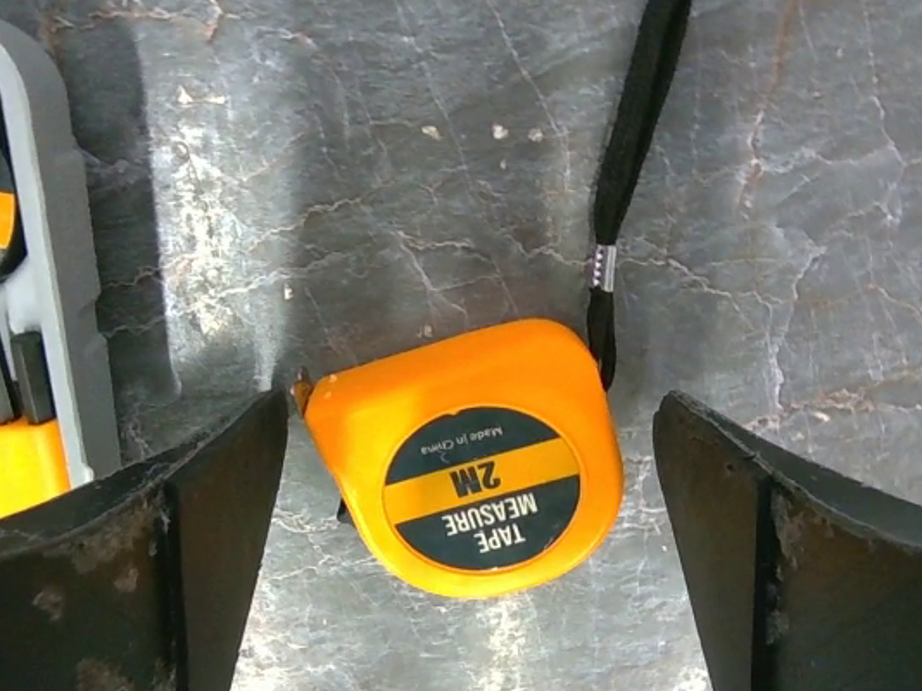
camera-to-tape measure located at (x=470, y=453) distance: 136 millimeters.
